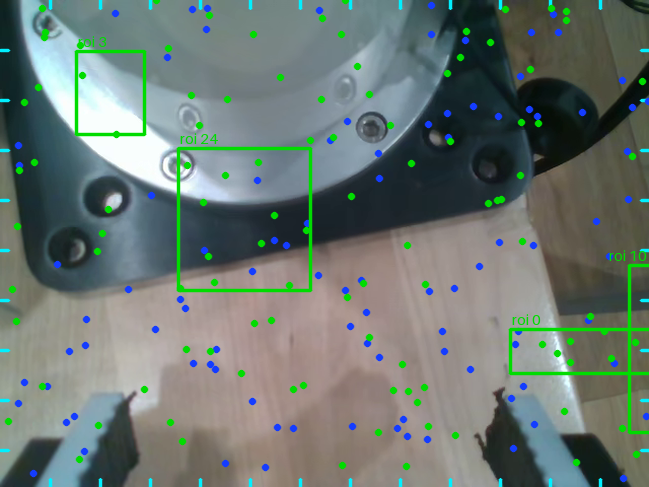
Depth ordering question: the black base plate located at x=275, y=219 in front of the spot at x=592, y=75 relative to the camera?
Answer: Yes.
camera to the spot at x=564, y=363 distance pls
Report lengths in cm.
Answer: 18.0 centimeters.
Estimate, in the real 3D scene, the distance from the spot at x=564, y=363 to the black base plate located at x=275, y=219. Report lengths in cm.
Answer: 9.3 centimeters.
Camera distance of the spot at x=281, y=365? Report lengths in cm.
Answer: 17.7 centimeters.
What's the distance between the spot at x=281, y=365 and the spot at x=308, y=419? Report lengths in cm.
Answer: 1.7 centimeters.
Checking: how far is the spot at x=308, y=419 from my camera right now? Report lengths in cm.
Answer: 17.5 centimeters.
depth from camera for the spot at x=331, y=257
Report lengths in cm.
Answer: 18.1 centimeters.
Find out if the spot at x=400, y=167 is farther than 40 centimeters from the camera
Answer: No.
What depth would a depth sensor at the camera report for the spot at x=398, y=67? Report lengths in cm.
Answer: 16.9 centimeters.
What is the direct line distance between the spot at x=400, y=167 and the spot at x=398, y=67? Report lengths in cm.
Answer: 2.8 centimeters.
